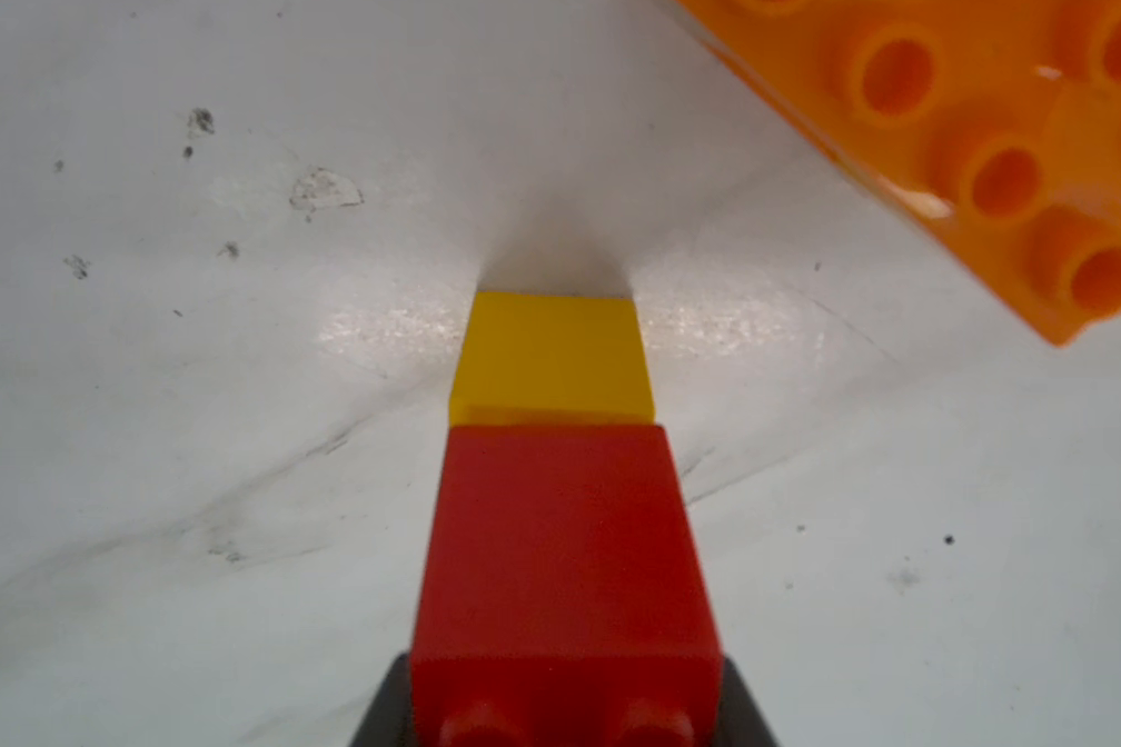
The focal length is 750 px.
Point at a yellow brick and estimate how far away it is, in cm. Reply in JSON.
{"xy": [554, 367], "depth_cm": 12.1}
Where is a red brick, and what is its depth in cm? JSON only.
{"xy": [565, 561], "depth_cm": 8.3}
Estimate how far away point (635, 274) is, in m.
0.146
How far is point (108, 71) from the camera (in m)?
0.131
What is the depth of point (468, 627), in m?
0.075
